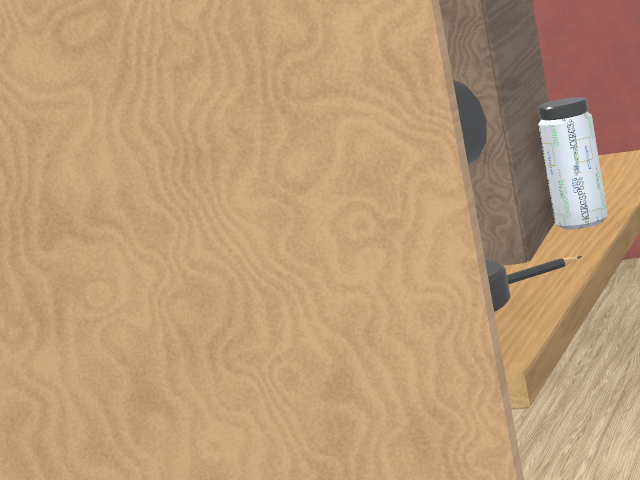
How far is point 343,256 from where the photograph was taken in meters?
1.31

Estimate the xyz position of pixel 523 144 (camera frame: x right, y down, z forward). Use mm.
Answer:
(222, -104, 1842)

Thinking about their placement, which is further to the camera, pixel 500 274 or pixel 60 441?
pixel 500 274

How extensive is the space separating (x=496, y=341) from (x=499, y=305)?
32.7 cm

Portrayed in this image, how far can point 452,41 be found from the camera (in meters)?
1.76

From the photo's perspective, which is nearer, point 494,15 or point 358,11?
point 358,11

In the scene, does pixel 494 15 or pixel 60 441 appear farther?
pixel 494 15

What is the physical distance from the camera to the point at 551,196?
1.92 metres

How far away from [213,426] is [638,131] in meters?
3.51

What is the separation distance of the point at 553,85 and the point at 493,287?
10.524 feet

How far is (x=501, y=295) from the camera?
162.3cm

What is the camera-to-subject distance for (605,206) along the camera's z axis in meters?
1.91

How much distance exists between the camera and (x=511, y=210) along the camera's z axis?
178.3 cm

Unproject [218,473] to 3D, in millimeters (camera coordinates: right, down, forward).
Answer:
(-84, 193, 1390)

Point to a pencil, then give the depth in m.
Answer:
[540, 269], 1.725 m

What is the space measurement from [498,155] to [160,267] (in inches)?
20.93

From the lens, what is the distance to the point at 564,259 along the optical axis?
1.74 meters

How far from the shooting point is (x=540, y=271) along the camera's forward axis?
5.661 feet
